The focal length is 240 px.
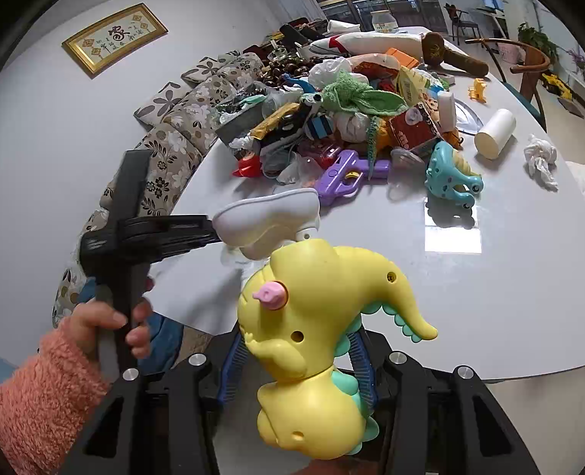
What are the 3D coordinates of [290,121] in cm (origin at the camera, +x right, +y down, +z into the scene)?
(-0.4, -17.6, 32.4)

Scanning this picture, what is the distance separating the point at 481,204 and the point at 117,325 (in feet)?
1.251

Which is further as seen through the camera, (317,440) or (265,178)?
(265,178)

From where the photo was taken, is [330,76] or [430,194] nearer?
[430,194]

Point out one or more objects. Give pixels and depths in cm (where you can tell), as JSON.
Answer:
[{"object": "white round table", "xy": [506, 298]}, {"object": "purple plastic toy gun", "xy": [350, 171], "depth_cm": 29.1}]

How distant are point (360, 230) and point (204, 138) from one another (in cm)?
180.5

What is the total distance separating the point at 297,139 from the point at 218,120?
0.211 m

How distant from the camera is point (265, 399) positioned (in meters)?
0.079

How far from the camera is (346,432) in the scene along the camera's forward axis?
0.063 metres

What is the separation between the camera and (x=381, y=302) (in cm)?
9.9

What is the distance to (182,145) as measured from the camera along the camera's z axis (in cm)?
151.5

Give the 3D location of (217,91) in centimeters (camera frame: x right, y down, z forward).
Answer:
(-69.2, -135.7, 178.3)

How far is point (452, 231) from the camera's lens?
7.89 inches

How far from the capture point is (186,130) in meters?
1.538

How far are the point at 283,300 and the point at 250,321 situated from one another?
18mm

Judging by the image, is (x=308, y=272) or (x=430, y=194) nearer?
(x=308, y=272)

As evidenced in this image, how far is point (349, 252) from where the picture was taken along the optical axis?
0.098 m

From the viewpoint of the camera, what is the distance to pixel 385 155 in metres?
0.278
